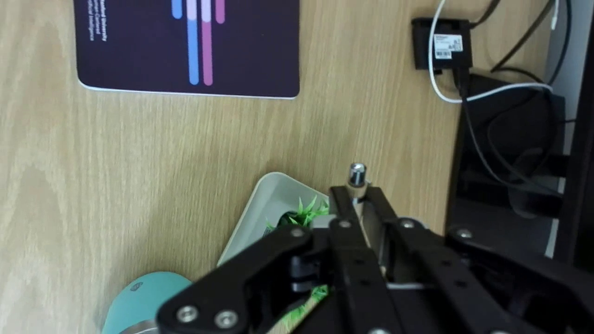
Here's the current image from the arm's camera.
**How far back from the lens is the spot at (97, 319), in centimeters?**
roughly 32.9 cm

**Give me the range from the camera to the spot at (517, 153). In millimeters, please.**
roughly 497 mm

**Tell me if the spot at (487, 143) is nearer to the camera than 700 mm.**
yes

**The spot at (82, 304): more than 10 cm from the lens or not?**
yes

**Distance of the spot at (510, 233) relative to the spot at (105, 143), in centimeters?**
roughly 54.7 cm

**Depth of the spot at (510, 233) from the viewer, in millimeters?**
roughly 511 mm

